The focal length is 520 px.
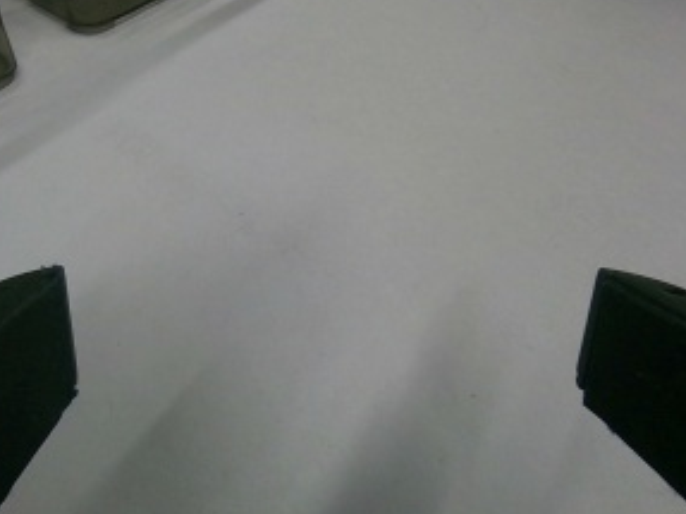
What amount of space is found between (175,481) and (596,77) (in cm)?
23.1

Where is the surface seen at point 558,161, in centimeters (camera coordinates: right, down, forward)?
(7.7, -3.5, 19.9)

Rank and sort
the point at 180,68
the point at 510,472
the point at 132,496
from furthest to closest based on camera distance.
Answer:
the point at 180,68 > the point at 510,472 > the point at 132,496

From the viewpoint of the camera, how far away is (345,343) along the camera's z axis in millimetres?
138

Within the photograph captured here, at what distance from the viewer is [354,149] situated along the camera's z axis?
0.182 meters

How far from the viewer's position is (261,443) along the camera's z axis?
0.388 ft

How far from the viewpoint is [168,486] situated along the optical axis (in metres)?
0.109

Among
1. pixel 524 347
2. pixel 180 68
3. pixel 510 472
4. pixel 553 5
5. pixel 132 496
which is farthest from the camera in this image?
pixel 553 5

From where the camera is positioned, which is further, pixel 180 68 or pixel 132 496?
pixel 180 68

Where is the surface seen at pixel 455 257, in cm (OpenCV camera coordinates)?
(3.3, 0.0, 16.2)

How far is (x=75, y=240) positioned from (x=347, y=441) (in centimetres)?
9.1

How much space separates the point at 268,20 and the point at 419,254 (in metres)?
0.128

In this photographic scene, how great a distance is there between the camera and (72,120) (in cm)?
16.4

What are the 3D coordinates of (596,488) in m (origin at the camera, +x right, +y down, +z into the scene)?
(0.059, 0.054, 0.130)

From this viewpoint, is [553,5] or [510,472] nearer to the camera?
[510,472]

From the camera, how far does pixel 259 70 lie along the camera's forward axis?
0.198 m

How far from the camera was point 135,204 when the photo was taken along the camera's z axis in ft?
0.490

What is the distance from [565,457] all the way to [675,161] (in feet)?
0.446

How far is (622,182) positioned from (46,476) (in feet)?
0.662

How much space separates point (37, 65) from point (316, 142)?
0.106 m

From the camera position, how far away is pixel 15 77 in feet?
0.560

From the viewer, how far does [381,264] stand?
0.155 metres

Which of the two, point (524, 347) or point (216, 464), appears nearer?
point (216, 464)
